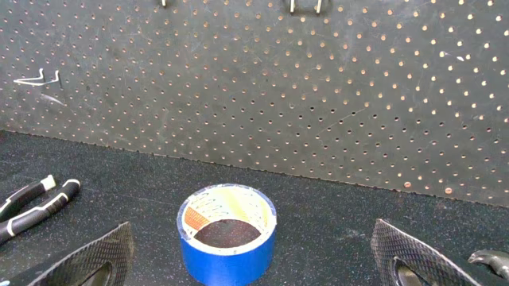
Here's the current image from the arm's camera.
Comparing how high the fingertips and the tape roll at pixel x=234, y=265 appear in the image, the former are higher.
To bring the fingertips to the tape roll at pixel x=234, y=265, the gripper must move 1.8 cm left, 12.1 cm down and 7.2 cm forward.
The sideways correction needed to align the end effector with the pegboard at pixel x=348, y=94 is 11.1 cm right.
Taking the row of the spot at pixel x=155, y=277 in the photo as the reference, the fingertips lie above it.
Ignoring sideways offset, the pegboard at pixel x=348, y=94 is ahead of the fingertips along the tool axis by 23.4 cm.
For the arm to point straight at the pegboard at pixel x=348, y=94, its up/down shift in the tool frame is 2.1 cm down.
